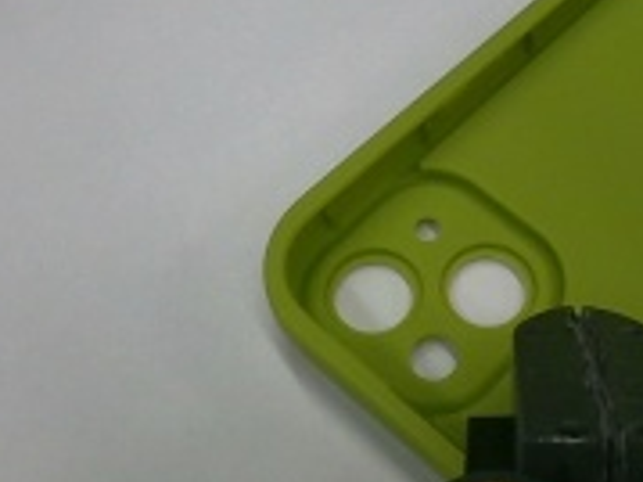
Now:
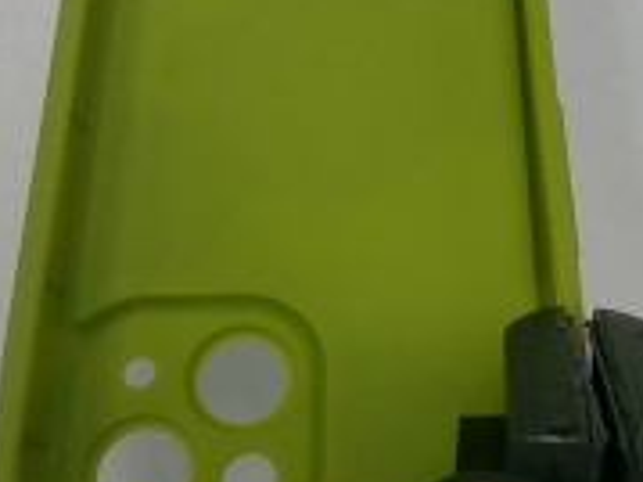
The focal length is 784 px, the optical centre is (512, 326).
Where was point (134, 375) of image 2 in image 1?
moved
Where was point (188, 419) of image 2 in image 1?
moved
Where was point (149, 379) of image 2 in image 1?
moved
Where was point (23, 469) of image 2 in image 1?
on the gripper
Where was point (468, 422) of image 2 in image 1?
on the gripper
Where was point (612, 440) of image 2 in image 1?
on the gripper
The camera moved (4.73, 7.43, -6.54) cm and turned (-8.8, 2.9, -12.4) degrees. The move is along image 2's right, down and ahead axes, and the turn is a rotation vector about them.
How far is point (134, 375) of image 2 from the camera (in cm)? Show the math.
Match in image 1: it moved, so can't triangulate
Estimated depth ≈ 9.2 cm
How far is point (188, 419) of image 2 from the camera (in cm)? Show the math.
Match in image 1: it moved, so can't triangulate
Estimated depth ≈ 9.1 cm
